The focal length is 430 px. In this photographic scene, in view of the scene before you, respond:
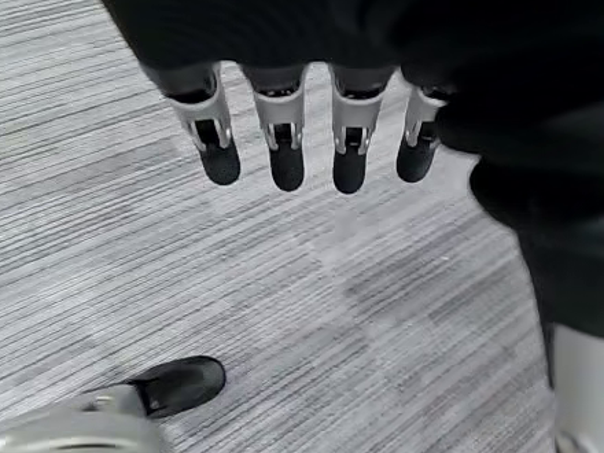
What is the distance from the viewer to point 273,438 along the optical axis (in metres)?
0.579

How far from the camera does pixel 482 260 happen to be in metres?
0.758

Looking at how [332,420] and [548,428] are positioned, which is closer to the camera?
[332,420]

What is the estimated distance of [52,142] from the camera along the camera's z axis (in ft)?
2.094

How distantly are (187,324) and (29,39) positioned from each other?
45.6 cm

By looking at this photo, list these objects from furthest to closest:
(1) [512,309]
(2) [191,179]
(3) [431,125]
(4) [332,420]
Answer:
(1) [512,309], (2) [191,179], (4) [332,420], (3) [431,125]

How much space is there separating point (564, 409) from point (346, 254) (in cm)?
62.4

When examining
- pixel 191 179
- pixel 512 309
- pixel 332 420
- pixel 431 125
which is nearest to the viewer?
pixel 431 125

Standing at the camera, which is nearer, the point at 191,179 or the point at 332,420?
the point at 332,420

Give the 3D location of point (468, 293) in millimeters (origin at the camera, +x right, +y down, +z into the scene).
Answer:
(297, 117, 730)

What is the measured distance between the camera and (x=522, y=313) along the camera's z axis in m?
0.747

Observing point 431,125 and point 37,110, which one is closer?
point 431,125

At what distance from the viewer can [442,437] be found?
63.6cm

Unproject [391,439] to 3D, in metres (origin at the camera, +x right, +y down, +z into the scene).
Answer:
(0.137, 0.328, 0.616)

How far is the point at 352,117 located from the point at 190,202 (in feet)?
1.751

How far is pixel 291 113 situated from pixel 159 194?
1.728ft

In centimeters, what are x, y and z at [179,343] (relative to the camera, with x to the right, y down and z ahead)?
(-16.8, 16.2, 59.1)

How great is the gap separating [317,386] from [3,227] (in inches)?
18.28

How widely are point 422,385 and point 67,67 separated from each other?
70.7 centimetres

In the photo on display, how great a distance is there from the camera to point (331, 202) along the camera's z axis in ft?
2.341

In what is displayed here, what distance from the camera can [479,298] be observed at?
0.733 metres

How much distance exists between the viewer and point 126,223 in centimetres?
62.6

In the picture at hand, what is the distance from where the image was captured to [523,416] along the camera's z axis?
684 mm
